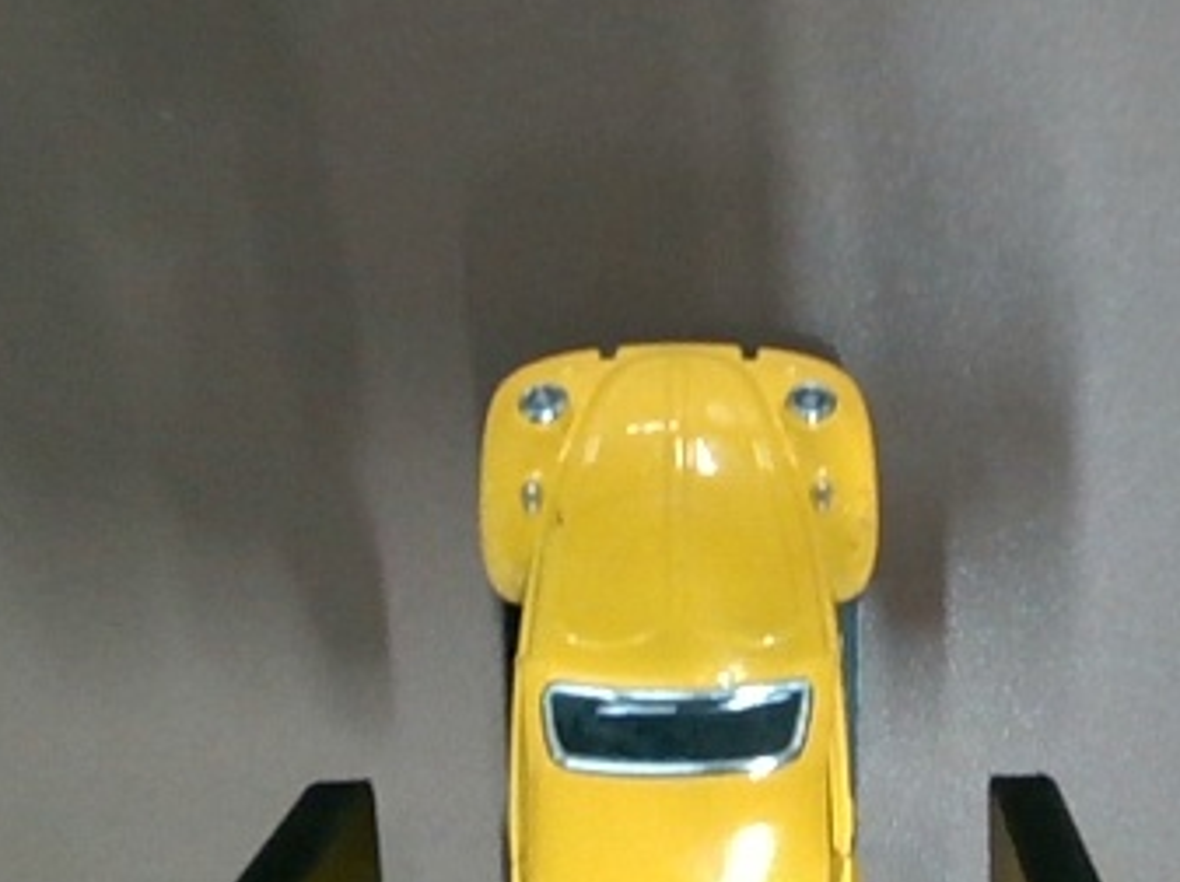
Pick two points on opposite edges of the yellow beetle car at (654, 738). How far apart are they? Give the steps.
Actual span ≈ 3.5 cm
Edges: (512, 738), (849, 738)
Apparent span = 849 − 512 = 337 px
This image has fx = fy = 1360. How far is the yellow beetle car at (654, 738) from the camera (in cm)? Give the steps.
Distance = focal length × actual span ÷ apparent span = 1360 × 3.5 ÷ 337 = 14.1 cm
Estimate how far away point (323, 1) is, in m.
0.16
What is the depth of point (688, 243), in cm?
16.4
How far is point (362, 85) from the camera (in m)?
0.16
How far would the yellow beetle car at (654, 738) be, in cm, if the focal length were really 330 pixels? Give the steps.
Distance = focal length × actual span ÷ apparent span = 330 × 3.5 ÷ 337 = 3.4 cm
